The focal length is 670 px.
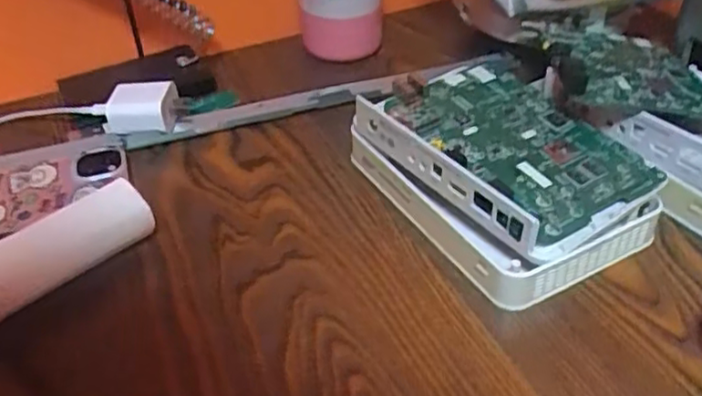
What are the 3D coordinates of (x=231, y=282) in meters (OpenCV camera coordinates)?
(-0.067, 0.047, 0.376)

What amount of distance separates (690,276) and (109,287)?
31.9 centimetres

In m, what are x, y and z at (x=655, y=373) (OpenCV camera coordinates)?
(0.146, 0.084, 0.320)

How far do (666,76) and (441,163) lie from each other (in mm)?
179

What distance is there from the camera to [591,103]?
389 millimetres

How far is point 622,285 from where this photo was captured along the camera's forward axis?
1.172ft

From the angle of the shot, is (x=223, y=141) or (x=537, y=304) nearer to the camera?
(x=537, y=304)

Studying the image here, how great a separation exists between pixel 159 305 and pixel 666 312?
269mm

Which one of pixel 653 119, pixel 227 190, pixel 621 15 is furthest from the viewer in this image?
pixel 621 15

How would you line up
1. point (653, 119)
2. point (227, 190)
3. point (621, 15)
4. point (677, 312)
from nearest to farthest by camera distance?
1. point (677, 312)
2. point (653, 119)
3. point (227, 190)
4. point (621, 15)

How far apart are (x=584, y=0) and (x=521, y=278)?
22.2cm

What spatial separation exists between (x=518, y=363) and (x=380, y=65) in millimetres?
278

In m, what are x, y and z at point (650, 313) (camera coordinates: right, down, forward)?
(0.154, 0.059, 0.345)

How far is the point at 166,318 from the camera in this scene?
1.182 ft

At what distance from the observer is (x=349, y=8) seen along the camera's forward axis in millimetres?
469

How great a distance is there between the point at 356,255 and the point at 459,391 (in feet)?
0.339

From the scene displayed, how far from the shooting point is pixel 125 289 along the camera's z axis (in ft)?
1.226

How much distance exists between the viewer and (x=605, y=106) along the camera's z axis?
39.2cm

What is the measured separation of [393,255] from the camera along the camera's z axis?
0.385 metres

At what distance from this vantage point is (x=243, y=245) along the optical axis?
0.393 m

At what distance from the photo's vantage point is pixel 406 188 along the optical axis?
39.7 centimetres

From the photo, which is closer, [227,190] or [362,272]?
[362,272]

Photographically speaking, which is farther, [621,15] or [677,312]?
[621,15]
